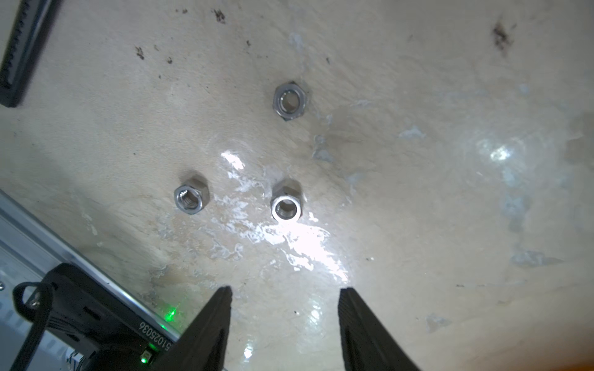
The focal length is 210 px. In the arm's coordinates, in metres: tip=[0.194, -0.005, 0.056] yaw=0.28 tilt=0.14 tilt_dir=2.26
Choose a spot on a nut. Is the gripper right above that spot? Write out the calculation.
Nut: at (289, 94)
Going straight down, the gripper lands at: (292, 237)
Gap right in the image ≈ -0.001 m
Gap up in the image ≈ 0.083 m
Image right, in the arm's axes = (cos(yaw), sin(yaw)) = (cos(0.28), sin(0.28)) = (0.961, 0.276)
Image up, in the arm's axes = (-sin(yaw), cos(yaw)) = (-0.276, 0.961)
Move = gap right · image right + gap up · image up = -0.001 · (0.961, 0.276) + 0.083 · (-0.276, 0.961) = (-0.024, 0.079) m
Goal = tip + move = (0.194, -0.005) + (-0.024, 0.079) = (0.170, 0.074) m
Length of the move = √((-0.024)² + 0.079²) = 0.083 m
Lined up (within 0.02 m)? 0.083 ≥ 0.02, so no
